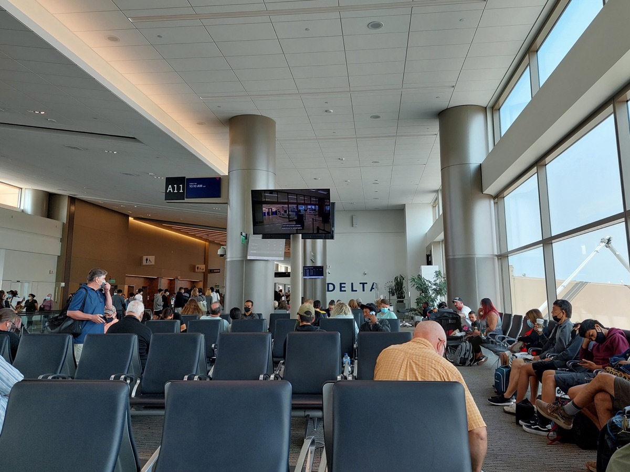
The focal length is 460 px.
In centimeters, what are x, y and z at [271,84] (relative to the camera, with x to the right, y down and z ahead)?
(-90, -317, 960)

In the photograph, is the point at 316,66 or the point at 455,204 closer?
the point at 316,66

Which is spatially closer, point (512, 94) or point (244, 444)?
point (244, 444)

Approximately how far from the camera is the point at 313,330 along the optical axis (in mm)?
5129

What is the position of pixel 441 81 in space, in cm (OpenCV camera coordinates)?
(266, -325, 966)

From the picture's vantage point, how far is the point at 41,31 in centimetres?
642

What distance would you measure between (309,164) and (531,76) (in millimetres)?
8727

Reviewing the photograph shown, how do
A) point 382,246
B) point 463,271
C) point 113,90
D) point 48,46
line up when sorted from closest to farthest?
1. point 48,46
2. point 113,90
3. point 463,271
4. point 382,246

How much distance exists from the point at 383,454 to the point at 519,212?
9294mm

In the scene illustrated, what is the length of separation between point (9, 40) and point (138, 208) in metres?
16.7

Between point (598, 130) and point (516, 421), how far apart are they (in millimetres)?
4402

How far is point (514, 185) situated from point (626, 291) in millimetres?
4536

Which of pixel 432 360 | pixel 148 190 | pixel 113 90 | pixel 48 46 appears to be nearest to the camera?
pixel 432 360

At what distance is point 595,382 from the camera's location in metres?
3.35

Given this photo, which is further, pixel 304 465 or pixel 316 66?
pixel 316 66

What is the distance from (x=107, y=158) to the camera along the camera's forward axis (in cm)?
1291

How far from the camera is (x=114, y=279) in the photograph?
23.6 meters

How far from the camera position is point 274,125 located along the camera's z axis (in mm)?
11727

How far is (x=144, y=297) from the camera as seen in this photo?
2372 centimetres

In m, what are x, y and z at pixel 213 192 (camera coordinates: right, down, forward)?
(-2.47, -1.07, 11.25)

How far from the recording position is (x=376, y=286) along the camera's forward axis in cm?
2395

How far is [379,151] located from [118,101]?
8.23m

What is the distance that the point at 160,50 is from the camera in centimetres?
828
